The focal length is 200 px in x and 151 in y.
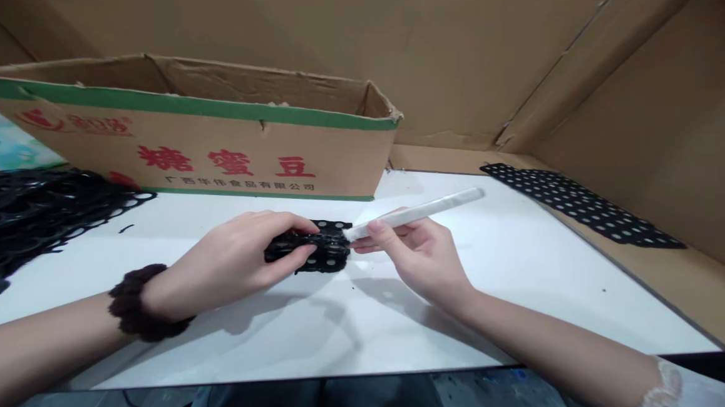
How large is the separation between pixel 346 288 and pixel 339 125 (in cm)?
23.0

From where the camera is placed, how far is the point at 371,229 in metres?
0.155

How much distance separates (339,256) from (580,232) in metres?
0.389

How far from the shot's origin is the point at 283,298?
0.181 meters

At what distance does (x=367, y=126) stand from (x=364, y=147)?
3.3cm

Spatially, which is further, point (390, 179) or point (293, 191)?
point (390, 179)

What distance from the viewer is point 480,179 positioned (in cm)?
45.1

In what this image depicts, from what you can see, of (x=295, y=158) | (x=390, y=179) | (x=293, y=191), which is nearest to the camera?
(x=295, y=158)

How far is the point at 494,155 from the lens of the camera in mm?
581

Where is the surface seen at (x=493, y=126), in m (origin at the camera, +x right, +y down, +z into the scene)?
(0.342, -0.266, 0.553)

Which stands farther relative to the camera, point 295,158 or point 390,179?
point 390,179

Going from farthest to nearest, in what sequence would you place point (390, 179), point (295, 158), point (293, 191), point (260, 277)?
1. point (390, 179)
2. point (293, 191)
3. point (295, 158)
4. point (260, 277)

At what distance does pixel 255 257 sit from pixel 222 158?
200mm

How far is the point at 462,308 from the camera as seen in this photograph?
137 mm

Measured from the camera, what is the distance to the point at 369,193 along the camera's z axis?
329 mm

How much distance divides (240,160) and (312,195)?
0.112 meters

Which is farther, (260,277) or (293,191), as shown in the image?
(293,191)

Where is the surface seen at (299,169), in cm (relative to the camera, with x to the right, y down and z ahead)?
(-8.4, -5.9, 26.4)

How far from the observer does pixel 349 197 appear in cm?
32.8

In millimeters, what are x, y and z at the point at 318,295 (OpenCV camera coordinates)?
(-45, 124, 187)

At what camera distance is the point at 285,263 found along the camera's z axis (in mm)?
151

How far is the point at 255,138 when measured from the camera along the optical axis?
22.7 cm

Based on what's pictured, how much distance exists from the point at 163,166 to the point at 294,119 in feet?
0.657
